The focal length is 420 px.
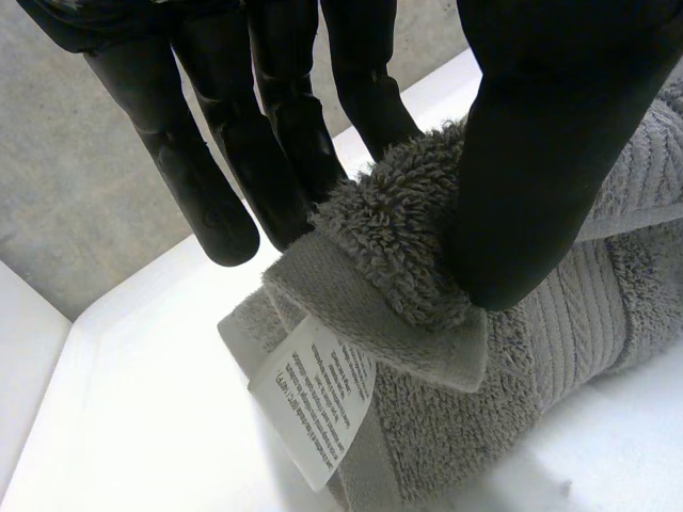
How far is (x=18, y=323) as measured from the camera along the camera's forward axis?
1.643 ft

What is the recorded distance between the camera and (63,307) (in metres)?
0.607

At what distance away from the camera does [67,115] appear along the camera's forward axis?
0.542 metres

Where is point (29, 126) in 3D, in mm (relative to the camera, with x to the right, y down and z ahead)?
(-400, -170, 530)

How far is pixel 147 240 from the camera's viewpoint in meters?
0.627

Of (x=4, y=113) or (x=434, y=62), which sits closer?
(x=4, y=113)

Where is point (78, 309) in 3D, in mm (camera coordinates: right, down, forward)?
(-390, 75, 614)

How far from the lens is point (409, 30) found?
26.86 inches

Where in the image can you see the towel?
[427,449]

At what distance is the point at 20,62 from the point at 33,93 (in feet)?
0.115

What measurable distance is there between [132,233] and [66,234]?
84mm

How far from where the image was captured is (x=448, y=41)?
715 mm

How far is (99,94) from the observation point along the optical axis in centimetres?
54.8

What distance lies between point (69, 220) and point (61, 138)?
4.37 inches

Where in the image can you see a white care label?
(315, 400)

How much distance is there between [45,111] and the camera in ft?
1.743

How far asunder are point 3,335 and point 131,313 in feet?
0.438
